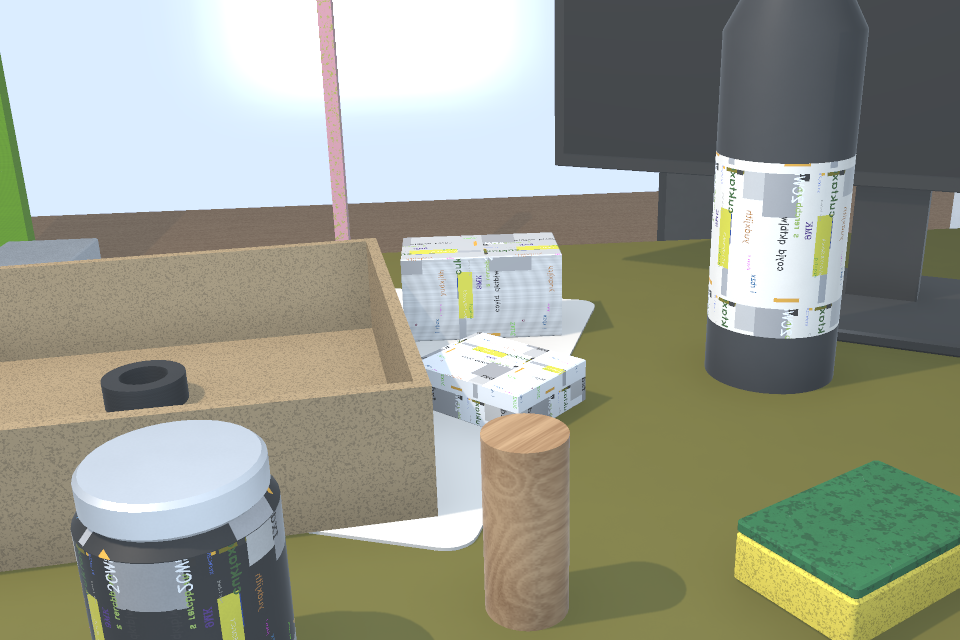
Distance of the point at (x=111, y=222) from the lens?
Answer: ~4.863 metres.
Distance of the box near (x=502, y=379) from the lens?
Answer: ~0.608 metres.
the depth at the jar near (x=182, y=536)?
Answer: ~0.334 metres.
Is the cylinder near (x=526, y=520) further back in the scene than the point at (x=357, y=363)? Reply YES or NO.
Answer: NO.
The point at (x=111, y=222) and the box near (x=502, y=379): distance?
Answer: ~4.674 metres.
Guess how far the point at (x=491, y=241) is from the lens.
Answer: ~0.778 metres.
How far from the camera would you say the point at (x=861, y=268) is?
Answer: ~0.800 metres.
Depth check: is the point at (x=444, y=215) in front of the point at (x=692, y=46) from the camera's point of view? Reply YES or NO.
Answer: NO.
